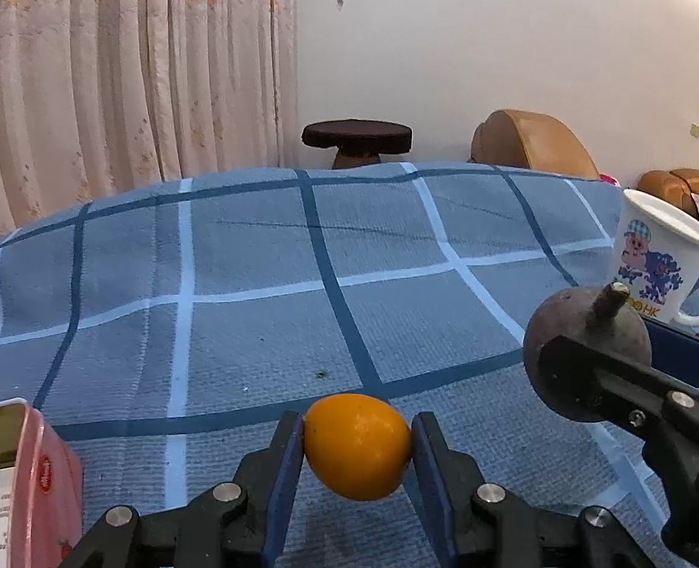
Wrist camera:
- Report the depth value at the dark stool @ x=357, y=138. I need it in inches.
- 73 inches
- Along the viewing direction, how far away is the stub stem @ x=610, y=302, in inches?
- 3 inches
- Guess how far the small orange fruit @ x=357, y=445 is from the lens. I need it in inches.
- 4 inches
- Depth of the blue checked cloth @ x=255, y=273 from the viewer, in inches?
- 11 inches
